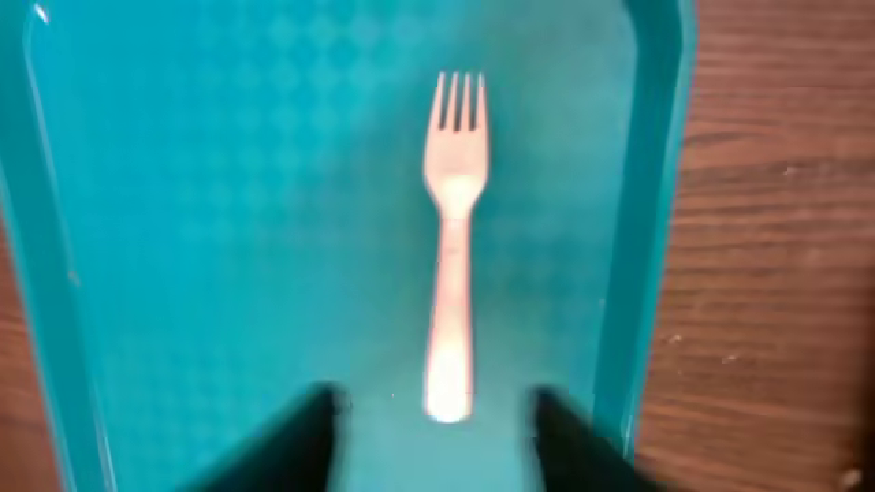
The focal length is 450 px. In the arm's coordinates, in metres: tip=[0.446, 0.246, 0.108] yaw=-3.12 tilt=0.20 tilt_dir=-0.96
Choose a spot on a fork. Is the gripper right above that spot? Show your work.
Fork: at (451, 246)
Spot straight below the gripper: (461, 267)
Offset right in the picture ≈ -0.004 m
Offset up in the picture ≈ 0.010 m
Picture right, in the arm's axes = (cos(yaw), sin(yaw)) = (cos(-3.12), sin(-3.12)) = (-1.000, -0.022)
Picture up, in the arm's axes = (-sin(yaw), cos(yaw)) = (0.022, -1.000)
Move = offset right * picture right + offset up * picture up = -0.004 * (-1.000, -0.022) + 0.010 * (0.022, -1.000) = (0.004, -0.010) m
Target = tip + move = (0.446, 0.246) + (0.004, -0.010) = (0.450, 0.236) m
Distance to move = sqrt(0.004^2 + (-0.010)^2) = 0.011 m
Lined up (within 0.02 m)? 0.011 < 0.02, so yes
